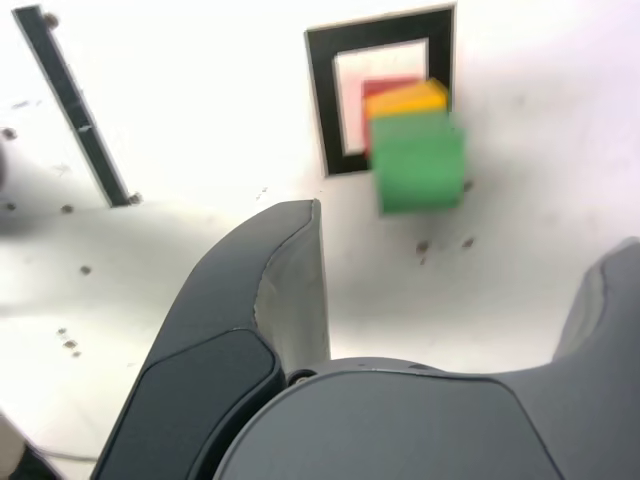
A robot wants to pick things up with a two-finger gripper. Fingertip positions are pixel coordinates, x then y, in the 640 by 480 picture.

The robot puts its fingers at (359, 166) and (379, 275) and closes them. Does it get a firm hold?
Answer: No

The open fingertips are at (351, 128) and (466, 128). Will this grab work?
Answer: Yes

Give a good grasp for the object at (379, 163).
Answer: [[350, 159], [470, 140]]

